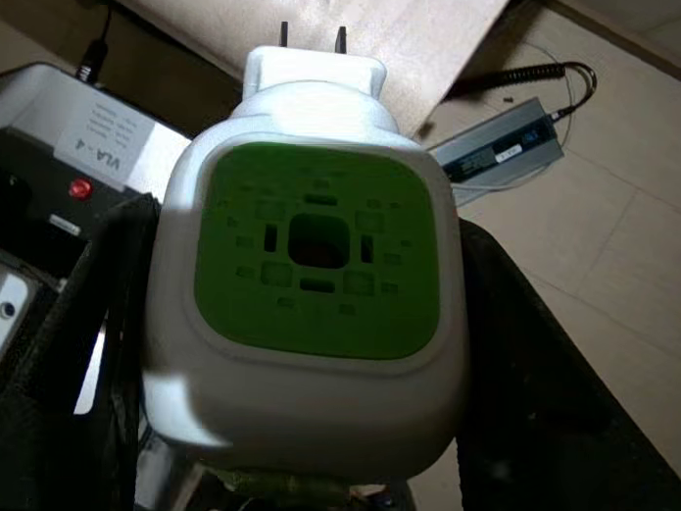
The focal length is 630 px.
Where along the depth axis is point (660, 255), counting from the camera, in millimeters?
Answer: 1095 mm
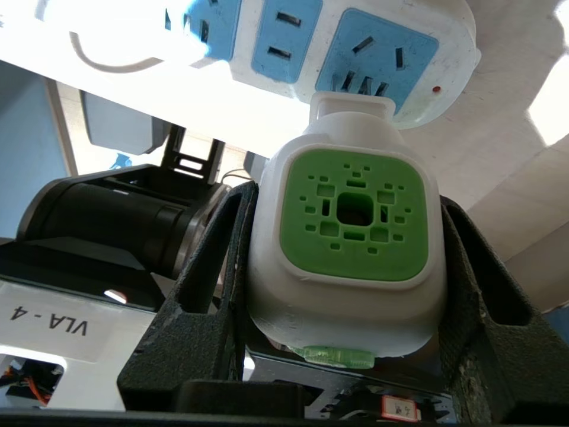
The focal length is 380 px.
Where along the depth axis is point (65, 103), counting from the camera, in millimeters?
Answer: 1268 mm
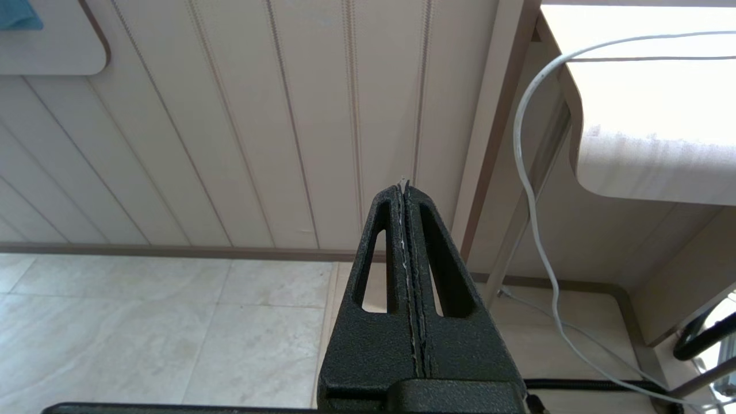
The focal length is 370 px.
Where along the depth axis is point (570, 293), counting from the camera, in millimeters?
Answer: 890 mm
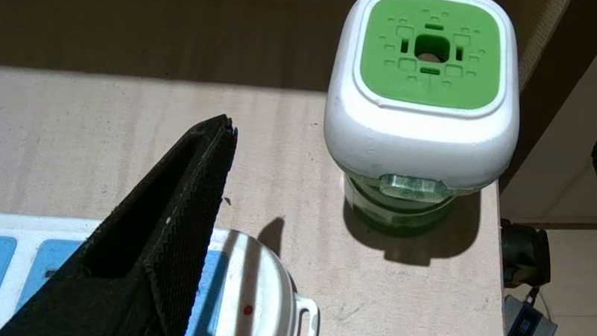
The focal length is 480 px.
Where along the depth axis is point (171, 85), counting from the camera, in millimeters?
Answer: 242 mm
